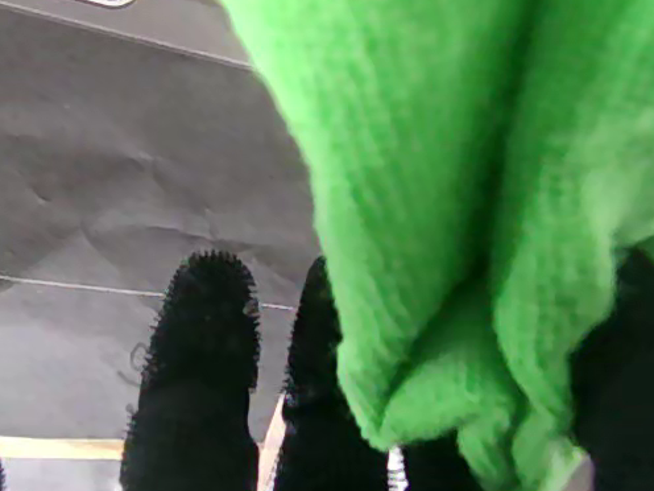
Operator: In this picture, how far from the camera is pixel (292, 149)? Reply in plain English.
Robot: The camera sees pixel (292, 149) at a depth of 0.50 metres.
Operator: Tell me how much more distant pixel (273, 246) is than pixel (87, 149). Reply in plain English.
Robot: Behind pixel (87, 149), at a greater camera distance, sits pixel (273, 246), by 0.07 metres.
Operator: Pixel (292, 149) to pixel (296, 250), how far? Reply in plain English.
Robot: The 3D distance between pixel (292, 149) and pixel (296, 250) comes to 0.08 metres.
